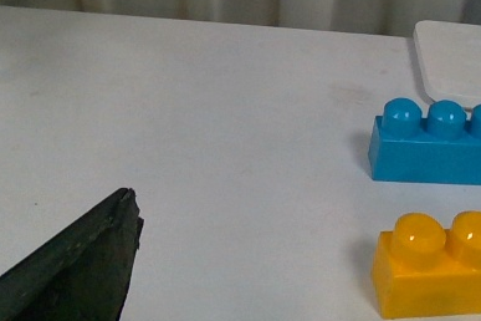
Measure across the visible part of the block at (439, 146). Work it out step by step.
Actual size ~ 6.1 cm
Edge pixels: (438, 182), (442, 101)
Size in the image = sqrt((442 - 438)**2 + (182 - 101)**2) = 81 px
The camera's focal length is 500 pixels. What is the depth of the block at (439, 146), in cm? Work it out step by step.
Depth = focal length * actual size / size in the image = 500 * 6.1 / 81 = 37.7 cm
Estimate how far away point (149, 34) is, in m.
0.58
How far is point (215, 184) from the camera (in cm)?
36.5
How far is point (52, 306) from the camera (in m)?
0.07
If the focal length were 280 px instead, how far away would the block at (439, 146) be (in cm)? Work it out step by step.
Depth = focal length * actual size / size in the image = 280 * 6.1 / 81 = 21.1 cm
